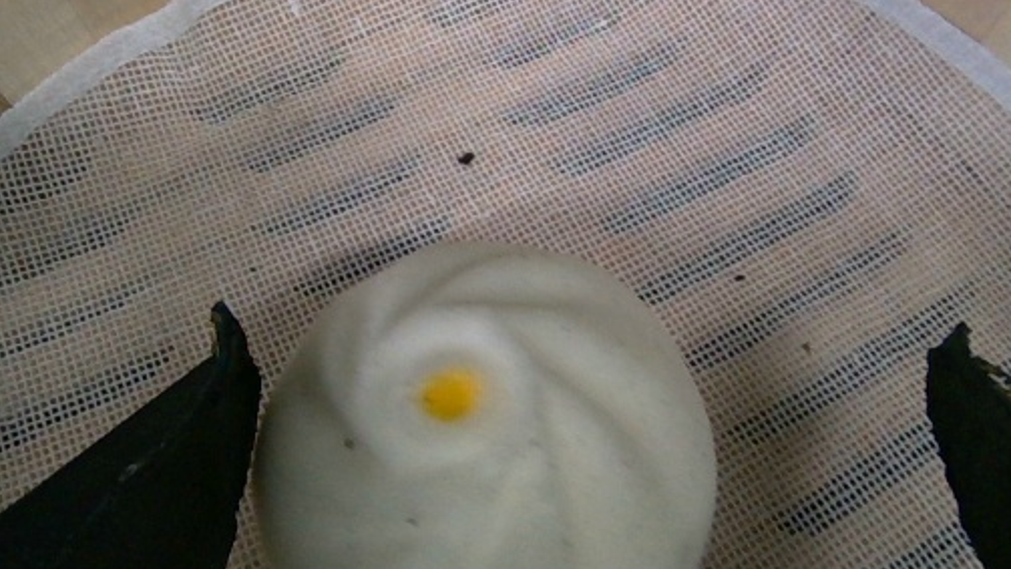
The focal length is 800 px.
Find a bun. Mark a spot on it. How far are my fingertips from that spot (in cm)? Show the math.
Where the fingertips would meet: pixel (584, 371), depth ≈ 10.2 cm
Bun: pixel (485, 483), depth ≈ 8.3 cm
Ahead = object depth − fingertip depth = 8.3 − 10.2 = -1.9 cm
Right of the fingertips ≈ -1.2 cm
Down from the fingertips ≈ 0.8 cm
Straight-line distance = √(ahead² + right² + down²) = √((-1.9)² + (-1.2)² + 0.8²) = 2.4 cm
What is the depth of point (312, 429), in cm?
9.2
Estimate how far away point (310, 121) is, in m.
0.145
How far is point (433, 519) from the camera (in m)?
0.083
